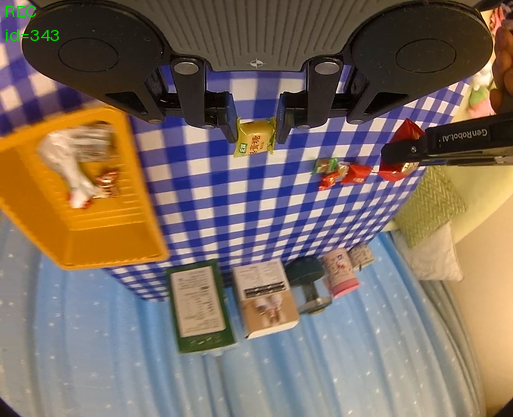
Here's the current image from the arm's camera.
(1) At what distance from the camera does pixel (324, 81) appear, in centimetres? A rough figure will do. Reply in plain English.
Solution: As far as I can tell, pixel (324, 81) is 6 cm from the camera.
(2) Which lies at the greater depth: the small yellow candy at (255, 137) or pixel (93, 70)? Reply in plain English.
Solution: Between the small yellow candy at (255, 137) and pixel (93, 70), the more distant from the lens is the small yellow candy at (255, 137).
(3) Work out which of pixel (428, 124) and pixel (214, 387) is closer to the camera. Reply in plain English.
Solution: For pixel (428, 124) versus pixel (214, 387), closer to the camera is pixel (428, 124).
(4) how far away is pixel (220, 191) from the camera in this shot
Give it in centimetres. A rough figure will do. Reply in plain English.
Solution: The estimated depth of pixel (220, 191) from the camera is 37 cm.
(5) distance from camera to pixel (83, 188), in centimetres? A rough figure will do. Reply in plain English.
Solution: From where the picture was taken, pixel (83, 188) is about 25 cm away.
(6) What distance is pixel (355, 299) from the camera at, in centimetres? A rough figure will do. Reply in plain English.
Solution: The distance between the lens and pixel (355, 299) is 99 cm.
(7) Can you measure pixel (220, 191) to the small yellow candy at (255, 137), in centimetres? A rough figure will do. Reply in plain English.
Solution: distance from pixel (220, 191) to the small yellow candy at (255, 137) is roughly 24 cm
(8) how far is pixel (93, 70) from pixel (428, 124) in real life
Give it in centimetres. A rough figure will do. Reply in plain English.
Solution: The actual distance between pixel (428, 124) and pixel (93, 70) is close to 51 cm.
